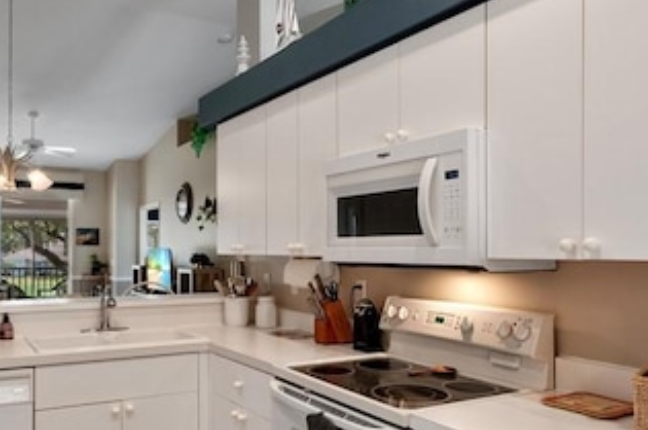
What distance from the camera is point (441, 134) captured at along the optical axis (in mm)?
1948

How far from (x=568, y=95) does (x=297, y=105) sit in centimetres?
135

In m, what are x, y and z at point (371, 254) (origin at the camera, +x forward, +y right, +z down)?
(2.21, 0.16, 0.15)

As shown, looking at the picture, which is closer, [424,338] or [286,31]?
[424,338]

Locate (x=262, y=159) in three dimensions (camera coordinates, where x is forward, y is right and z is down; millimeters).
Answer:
(3016, -330, -278)

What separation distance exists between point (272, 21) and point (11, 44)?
2695 millimetres

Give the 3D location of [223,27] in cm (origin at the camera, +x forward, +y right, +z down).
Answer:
(454, -79, -142)

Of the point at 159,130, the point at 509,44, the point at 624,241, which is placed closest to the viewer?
the point at 624,241

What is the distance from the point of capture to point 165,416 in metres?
2.58

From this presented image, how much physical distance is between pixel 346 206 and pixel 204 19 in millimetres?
2331

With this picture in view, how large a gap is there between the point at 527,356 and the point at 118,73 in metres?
4.64

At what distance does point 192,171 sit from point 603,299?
503 centimetres

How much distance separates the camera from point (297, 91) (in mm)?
2760

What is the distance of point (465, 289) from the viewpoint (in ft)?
7.45

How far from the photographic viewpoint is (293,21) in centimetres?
303

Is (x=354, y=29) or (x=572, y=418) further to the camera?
(x=354, y=29)

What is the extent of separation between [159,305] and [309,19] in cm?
207

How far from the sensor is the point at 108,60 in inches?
200

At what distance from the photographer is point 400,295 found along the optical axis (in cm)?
259

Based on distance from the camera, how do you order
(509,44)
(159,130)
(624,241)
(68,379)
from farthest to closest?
(159,130)
(68,379)
(509,44)
(624,241)

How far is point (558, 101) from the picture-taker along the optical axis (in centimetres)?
168

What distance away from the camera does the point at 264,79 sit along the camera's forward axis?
2.93 metres

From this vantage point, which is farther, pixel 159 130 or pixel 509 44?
pixel 159 130
